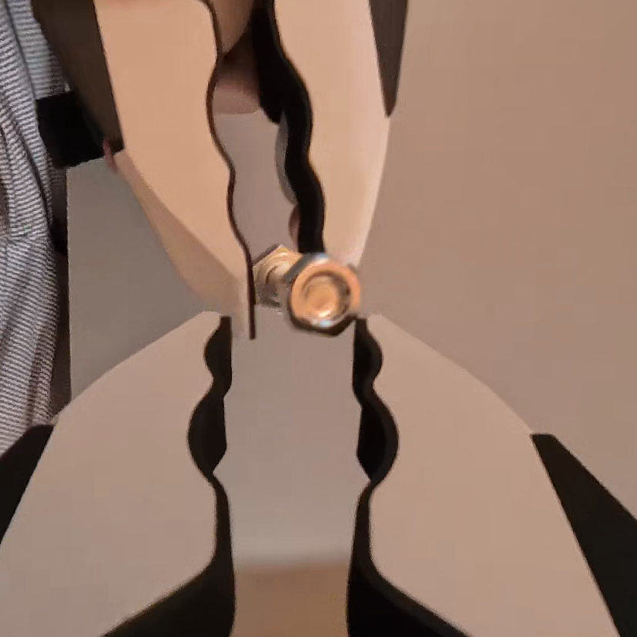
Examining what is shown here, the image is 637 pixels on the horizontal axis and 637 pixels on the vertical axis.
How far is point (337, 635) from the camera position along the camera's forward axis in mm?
349

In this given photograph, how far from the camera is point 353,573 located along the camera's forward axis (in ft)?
0.249

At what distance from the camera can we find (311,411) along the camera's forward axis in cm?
33.1

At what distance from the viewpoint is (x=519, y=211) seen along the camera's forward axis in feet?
1.122

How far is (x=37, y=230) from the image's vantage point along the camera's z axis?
14.88 inches

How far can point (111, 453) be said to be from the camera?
8.7 cm
